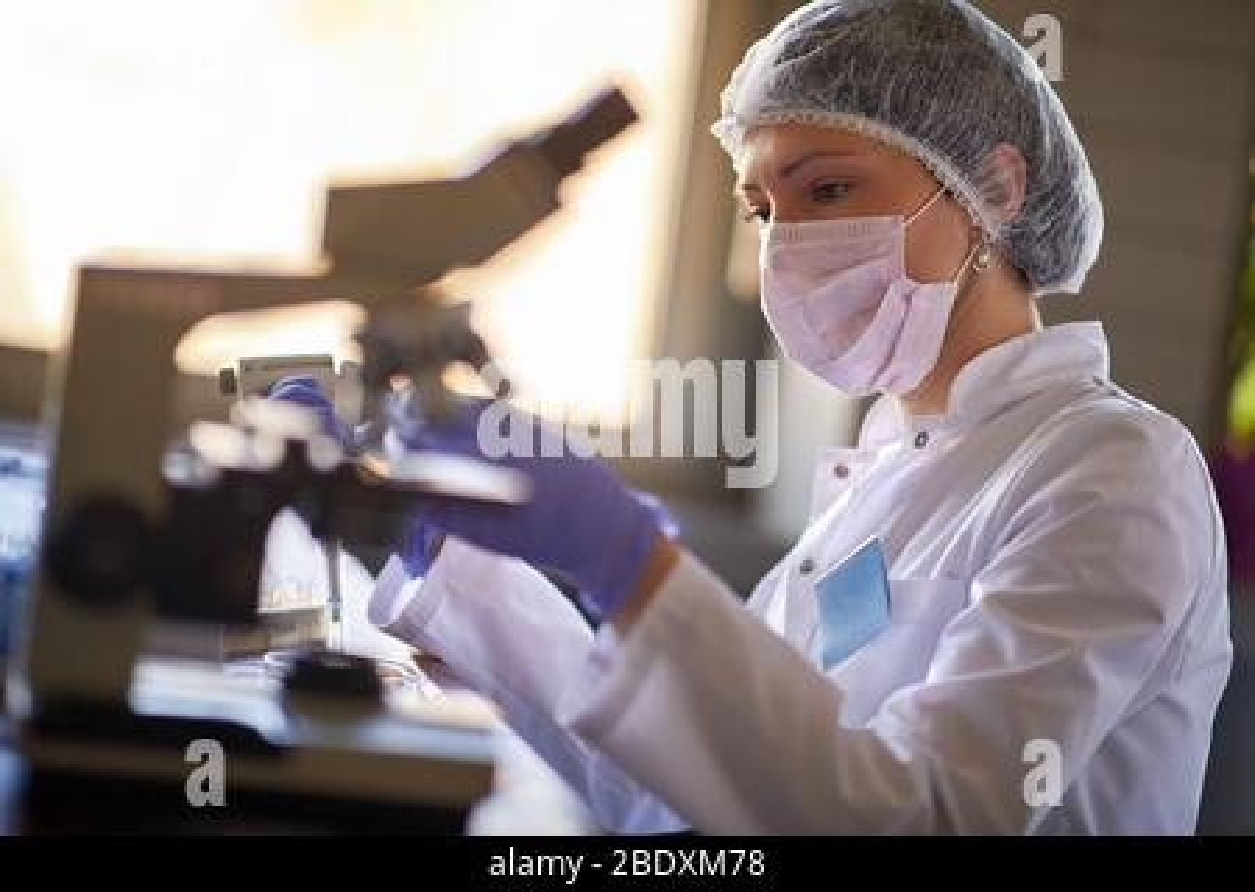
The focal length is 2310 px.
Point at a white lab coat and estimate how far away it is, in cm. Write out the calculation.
Position in the image: (966, 642)
Edges: (506, 709), (1225, 575)
Span in the image = √((1225 − 506)² + (709 − 575)²) = 731 px
Actual span ≈ 40.7 cm
Depth = focal length × actual span ÷ span in the image = 2310 × 40.7 ÷ 731 = 128.6 cm
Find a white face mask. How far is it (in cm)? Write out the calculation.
Position in the image: (854, 302)
Edges: (762, 241), (938, 355)
Span in the image = √((938 − 762)² + (355 − 241)²) = 210 px
Actual span ≈ 13.5 cm
Depth = focal length × actual span ÷ span in the image = 2310 × 13.5 ÷ 210 = 148.5 cm
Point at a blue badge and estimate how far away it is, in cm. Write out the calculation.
Position in the image: (852, 603)
Edges: (826, 670), (877, 539)
Span in the image = √((877 − 826)² + (670 − 539)²) = 141 px
Actual span ≈ 8.5 cm
Depth = focal length × actual span ÷ span in the image = 2310 × 8.5 ÷ 141 = 139.3 cm
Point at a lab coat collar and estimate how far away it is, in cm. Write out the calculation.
Position in the image: (997, 383)
Edges: (860, 439), (1105, 338)
Span in the image = √((1105 − 860)² + (439 − 338)²) = 265 px
Actual span ≈ 17.2 cm
Depth = focal length × actual span ÷ span in the image = 2310 × 17.2 ÷ 265 = 149.9 cm
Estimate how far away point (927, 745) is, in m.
1.21
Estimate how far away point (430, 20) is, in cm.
186.1
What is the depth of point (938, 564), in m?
1.39
